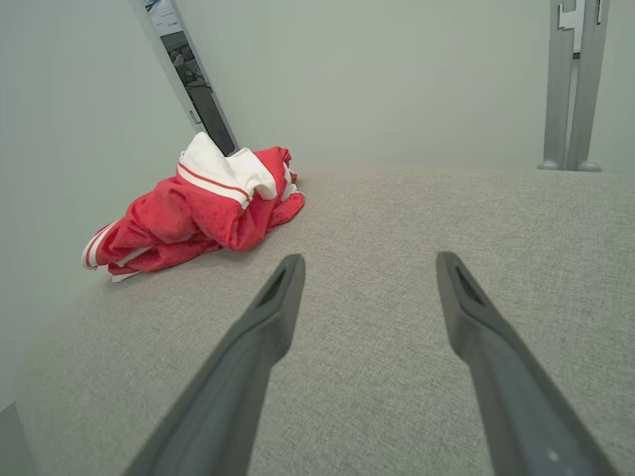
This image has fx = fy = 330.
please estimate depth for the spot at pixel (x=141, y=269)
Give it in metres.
Approximately 0.406 metres.
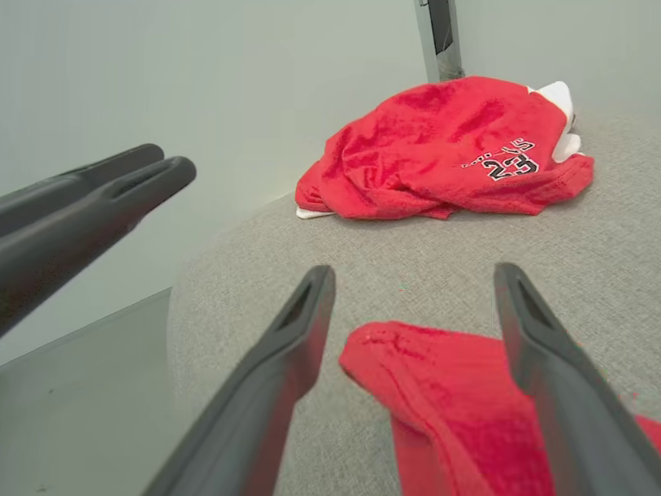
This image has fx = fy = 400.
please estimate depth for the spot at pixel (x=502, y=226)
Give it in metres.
Approximately 0.266 metres.
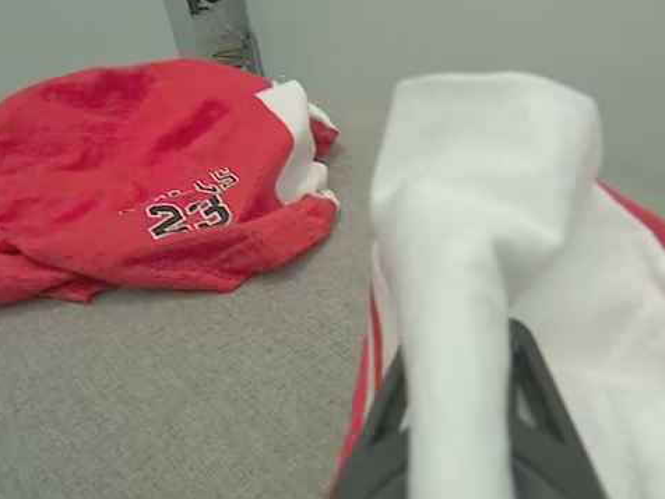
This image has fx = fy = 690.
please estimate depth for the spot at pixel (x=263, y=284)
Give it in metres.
Approximately 0.320 metres.
